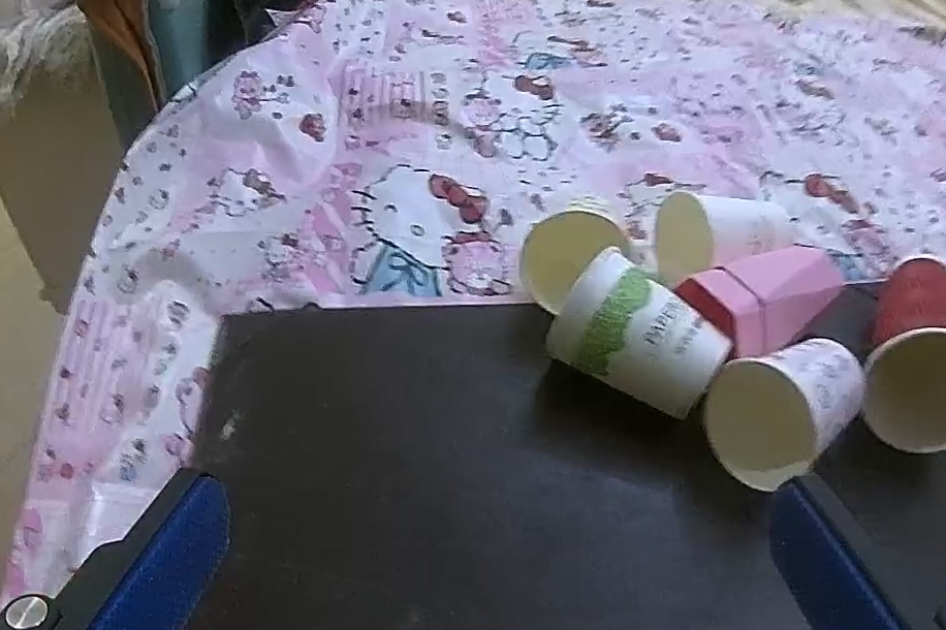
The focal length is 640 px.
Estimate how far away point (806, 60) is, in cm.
71.7
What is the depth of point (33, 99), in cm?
62.3
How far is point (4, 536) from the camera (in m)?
0.725
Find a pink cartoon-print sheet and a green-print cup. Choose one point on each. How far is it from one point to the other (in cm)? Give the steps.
Pink cartoon-print sheet: at (380, 151), depth ~ 52.3 cm
Green-print cup: at (622, 327), depth ~ 31.6 cm
Offset in the image plane ~ 21.2 cm
Depth offset = 52.3 - 31.6 = 20.7 cm
Straight-line distance = sqrt(offset in the image plane**2 + depth offset**2) = sqrt(21.2**2 + 20.7**2) = 29.6 cm
